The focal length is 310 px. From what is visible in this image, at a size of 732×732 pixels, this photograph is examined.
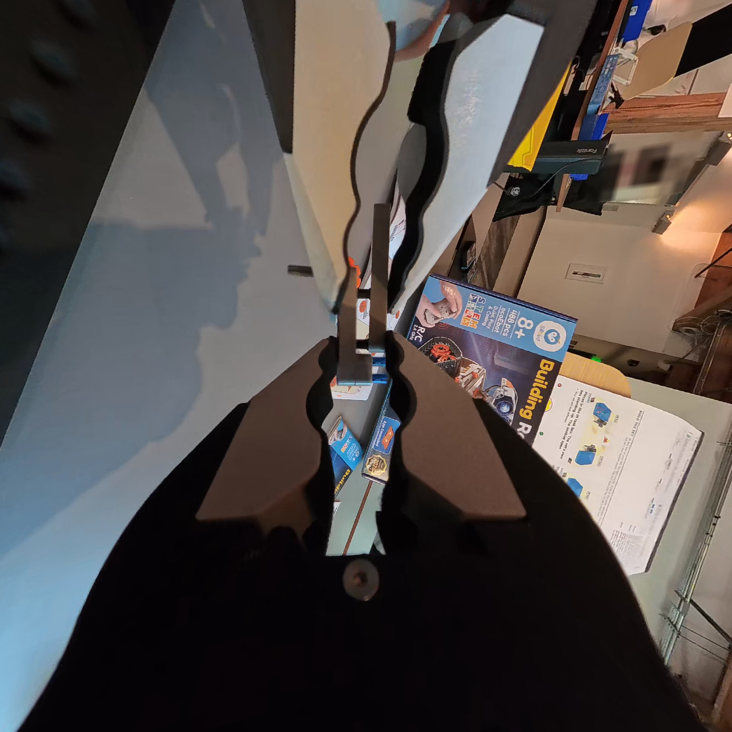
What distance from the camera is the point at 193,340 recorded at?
20.1cm

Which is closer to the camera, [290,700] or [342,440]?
[290,700]

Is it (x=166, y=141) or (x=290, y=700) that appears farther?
(x=166, y=141)

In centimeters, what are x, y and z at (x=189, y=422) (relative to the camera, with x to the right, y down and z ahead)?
(-12.5, 4.0, 21.7)

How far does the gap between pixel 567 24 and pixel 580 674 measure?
5.85 inches

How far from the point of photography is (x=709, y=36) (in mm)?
1560

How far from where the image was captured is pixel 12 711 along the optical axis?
17.6 cm

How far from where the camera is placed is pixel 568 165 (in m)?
0.61

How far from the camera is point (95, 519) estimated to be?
183mm

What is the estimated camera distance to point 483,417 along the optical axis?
8.8cm

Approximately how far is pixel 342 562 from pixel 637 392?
5024 millimetres

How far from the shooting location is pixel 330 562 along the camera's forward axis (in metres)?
0.05

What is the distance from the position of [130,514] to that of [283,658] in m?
0.22

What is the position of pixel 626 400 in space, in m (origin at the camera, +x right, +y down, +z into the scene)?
(0.421, 0.056, 0.496)

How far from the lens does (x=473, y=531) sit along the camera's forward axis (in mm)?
62

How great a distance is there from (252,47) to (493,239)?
4259mm

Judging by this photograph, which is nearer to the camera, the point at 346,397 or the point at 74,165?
the point at 74,165

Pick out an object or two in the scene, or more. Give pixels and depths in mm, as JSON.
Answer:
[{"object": "beams", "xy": [350, 348], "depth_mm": 138}]
